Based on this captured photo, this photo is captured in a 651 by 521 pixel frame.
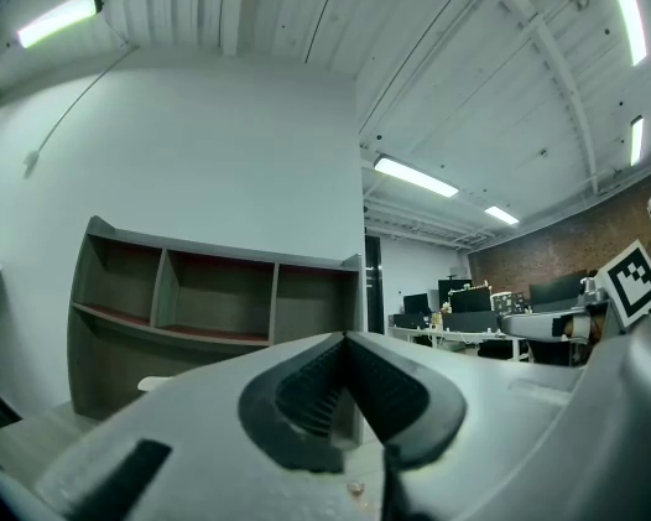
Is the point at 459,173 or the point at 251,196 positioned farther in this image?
the point at 459,173

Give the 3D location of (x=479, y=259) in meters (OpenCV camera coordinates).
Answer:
(4.063, 0.036, 4.053)

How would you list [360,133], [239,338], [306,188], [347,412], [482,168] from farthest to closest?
[482,168], [360,133], [306,188], [347,412], [239,338]

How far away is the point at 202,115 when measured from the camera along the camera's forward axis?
2.124ft

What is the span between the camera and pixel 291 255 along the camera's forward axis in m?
0.609

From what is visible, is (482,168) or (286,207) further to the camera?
(482,168)

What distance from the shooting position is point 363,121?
1546 millimetres

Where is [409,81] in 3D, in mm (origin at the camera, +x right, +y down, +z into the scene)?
(686, -1500, 1070)

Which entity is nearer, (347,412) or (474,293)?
(347,412)

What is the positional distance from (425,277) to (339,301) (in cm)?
393.4

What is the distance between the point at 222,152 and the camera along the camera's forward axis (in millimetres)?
645

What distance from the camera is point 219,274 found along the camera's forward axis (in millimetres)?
551

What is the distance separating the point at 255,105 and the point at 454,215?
3.789 metres

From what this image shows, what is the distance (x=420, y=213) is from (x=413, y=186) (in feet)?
2.111

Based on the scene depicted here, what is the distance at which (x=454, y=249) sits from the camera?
14.428 ft

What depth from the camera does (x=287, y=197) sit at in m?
0.694

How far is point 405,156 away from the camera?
75.80 inches

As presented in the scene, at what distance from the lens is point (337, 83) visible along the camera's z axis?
3.367 feet

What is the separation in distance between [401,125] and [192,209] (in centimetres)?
196.9

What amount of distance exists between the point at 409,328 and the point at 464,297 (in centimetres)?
113.4

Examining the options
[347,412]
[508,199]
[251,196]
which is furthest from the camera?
[508,199]

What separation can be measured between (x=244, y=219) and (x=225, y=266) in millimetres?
178

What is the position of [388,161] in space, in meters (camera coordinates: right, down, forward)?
(0.571, -0.910, 1.518)
